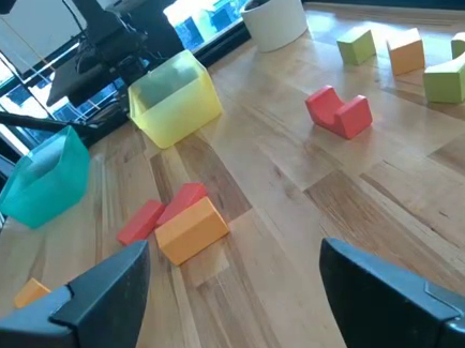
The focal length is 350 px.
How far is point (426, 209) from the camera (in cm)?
24.1
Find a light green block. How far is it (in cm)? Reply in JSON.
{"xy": [452, 76], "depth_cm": 28.0}
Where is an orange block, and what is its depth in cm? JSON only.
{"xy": [195, 228], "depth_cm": 31.3}
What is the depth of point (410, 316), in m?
0.066
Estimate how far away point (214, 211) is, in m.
0.311
